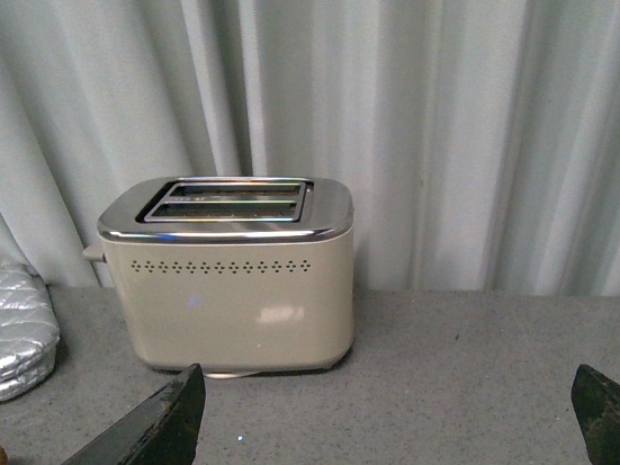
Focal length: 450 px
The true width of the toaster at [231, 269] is two hundred thirty-nine millimetres.
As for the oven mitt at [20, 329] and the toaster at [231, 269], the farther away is the oven mitt.
